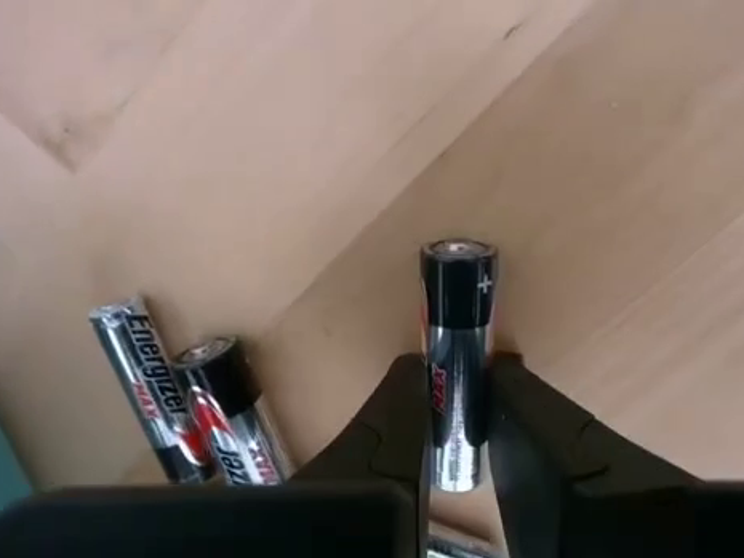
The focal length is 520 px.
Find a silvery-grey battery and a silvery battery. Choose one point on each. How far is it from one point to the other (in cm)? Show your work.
Silvery-grey battery: at (122, 323), depth ≈ 9.6 cm
Silvery battery: at (212, 366), depth ≈ 9.3 cm
Gap across the image ≈ 2.0 cm
Depth gap = 9.6 - 9.3 = 0.3 cm
Distance = sqrt(gap across the image^2 + depth gap^2) = sqrt(2.0^2 + 0.3^2) = 2.0 cm
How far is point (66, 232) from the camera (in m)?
0.096
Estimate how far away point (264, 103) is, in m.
0.086
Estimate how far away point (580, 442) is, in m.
0.067
